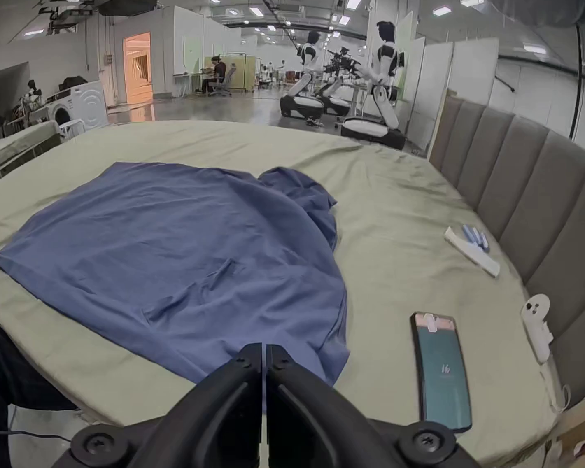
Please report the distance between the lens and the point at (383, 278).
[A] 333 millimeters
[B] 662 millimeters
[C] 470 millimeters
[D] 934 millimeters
A
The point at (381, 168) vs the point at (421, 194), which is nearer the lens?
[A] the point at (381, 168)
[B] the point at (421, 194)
B
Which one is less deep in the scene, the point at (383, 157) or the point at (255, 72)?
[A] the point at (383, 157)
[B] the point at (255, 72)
A
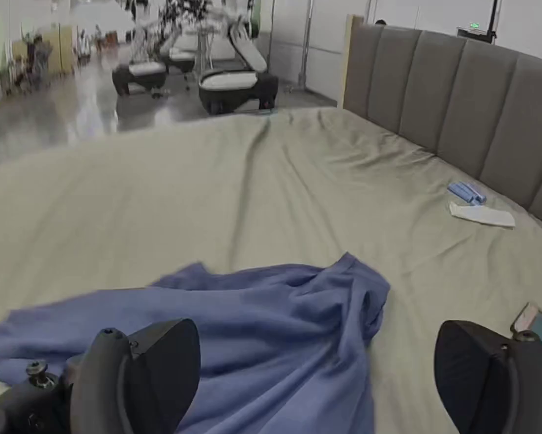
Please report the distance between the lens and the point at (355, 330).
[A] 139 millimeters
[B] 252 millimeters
B
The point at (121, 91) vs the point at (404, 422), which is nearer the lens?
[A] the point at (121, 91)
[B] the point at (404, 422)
B
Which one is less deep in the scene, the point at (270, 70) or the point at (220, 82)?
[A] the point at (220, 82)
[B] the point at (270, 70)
A
